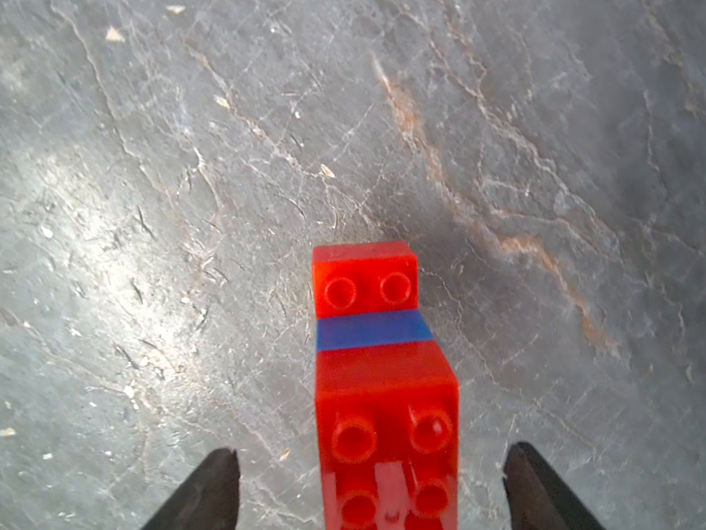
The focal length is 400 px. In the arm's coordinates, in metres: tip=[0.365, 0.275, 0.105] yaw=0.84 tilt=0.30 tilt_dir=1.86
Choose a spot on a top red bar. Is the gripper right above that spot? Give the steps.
Top red bar: at (389, 467)
Going straight down, the gripper lands at: (373, 483)
Gap right in the picture ≈ 0.003 m
Gap up in the picture ≈ 0.009 m
Picture right, in the arm's axes = (cos(yaw), sin(yaw)) = (cos(0.84), sin(0.84)) = (0.667, 0.745)
Picture up, in the arm's axes = (-sin(yaw), cos(yaw)) = (-0.745, 0.667)
Move = gap right * picture right + gap up * picture up = 0.003 * (0.667, 0.745) + 0.009 * (-0.745, 0.667) = (-0.005, 0.008) m
Target = tip + move = (0.365, 0.275) + (-0.005, 0.008) = (0.360, 0.283) m
Length of the move = sqrt((-0.005)^2 + 0.008^2) = 0.009 m
Lined up (within 0.02 m)? 0.009 < 0.02, so yes
